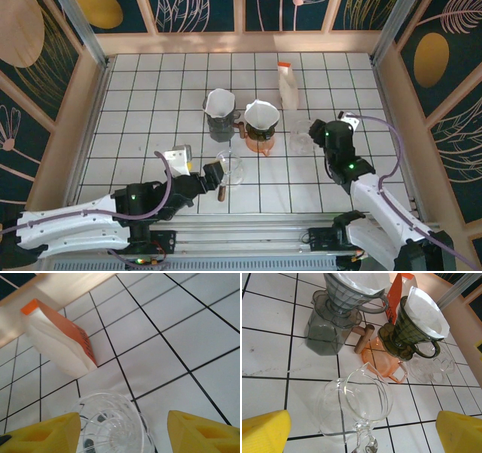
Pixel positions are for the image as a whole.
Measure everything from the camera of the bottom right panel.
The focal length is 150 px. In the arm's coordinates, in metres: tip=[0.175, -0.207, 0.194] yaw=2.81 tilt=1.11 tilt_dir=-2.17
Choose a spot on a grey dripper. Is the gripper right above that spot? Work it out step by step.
Grey dripper: pixel (350, 290)
Going straight down, the gripper lands at: (305, 443)
Gap right in the image ≈ -0.009 m, after correcting for the viewing angle (in raw pixels, the point is right of the landing spot)
Gap up in the image ≈ 0.161 m
Image right, in the arm's axes = (cos(yaw), sin(yaw)) = (cos(2.81), sin(2.81)) = (-0.946, 0.326)
Image up, in the arm's axes = (-sin(yaw), cos(yaw)) = (-0.326, -0.946)
Move = gap right × image right + gap up × image up = -0.009 × (-0.946, 0.326) + 0.161 × (-0.326, -0.946) = (-0.044, -0.155) m
New position = tip + move = (0.175, -0.207) + (-0.044, -0.155) = (0.131, -0.362) m
Distance to move = √((-0.044)² + (-0.155)²) = 0.161 m
Lined up (within 0.02 m)? 0.161 ≥ 0.02, so no
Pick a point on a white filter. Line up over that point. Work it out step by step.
White filter: pixel (427, 310)
Going straight down, the gripper lands at: (305, 443)
Gap right in the image ≈ 0.152 m
Gap up in the image ≈ 0.220 m
Image right, in the arm's axes = (cos(yaw), sin(yaw)) = (cos(2.81), sin(2.81)) = (-0.946, 0.326)
Image up, in the arm's axes = (-sin(yaw), cos(yaw)) = (-0.326, -0.946)
Move = gap right × image right + gap up × image up = 0.152 × (-0.946, 0.326) + 0.220 × (-0.326, -0.946) = (-0.216, -0.159) m
New position = tip + move = (0.175, -0.207) + (-0.216, -0.159) = (-0.041, -0.366) m
Distance to move = √((-0.216)² + (-0.159)²) = 0.268 m
Already lined up (within 0.02 m)? 0.268 ≥ 0.02, so no
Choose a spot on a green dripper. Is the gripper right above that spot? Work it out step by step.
Green dripper: pixel (409, 335)
Going straight down, the gripper lands at: (305, 443)
Gap right in the image ≈ 0.115 m
Gap up in the image ≈ 0.161 m
Image right, in the arm's axes = (cos(yaw), sin(yaw)) = (cos(2.81), sin(2.81)) = (-0.946, 0.326)
Image up, in the arm's axes = (-sin(yaw), cos(yaw)) = (-0.326, -0.946)
Move = gap right × image right + gap up × image up = 0.115 × (-0.946, 0.326) + 0.161 × (-0.326, -0.946) = (-0.161, -0.115) m
New position = tip + move = (0.175, -0.207) + (-0.161, -0.115) = (0.014, -0.322) m
Distance to move = √((-0.161)² + (-0.115)²) = 0.198 m
Lined up (within 0.02 m)? 0.198 ≥ 0.02, so no
